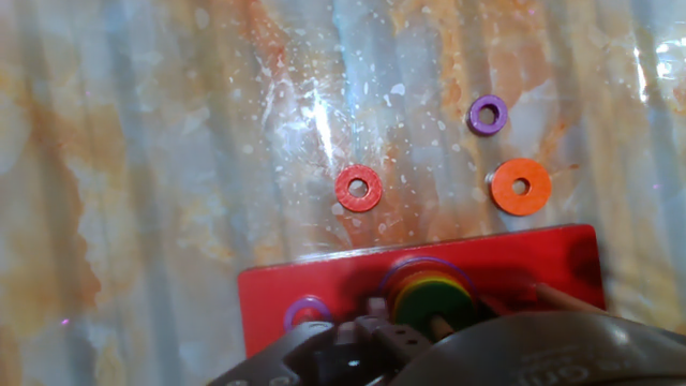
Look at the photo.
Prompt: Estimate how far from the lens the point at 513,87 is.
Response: Approximately 254 millimeters

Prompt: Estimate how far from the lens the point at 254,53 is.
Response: Approximately 254 millimeters

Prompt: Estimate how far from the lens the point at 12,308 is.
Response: Approximately 252 millimeters

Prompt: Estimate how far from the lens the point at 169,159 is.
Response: Approximately 253 millimeters

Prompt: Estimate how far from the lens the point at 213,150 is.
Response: Approximately 253 millimeters

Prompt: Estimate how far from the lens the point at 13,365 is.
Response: Approximately 252 millimeters

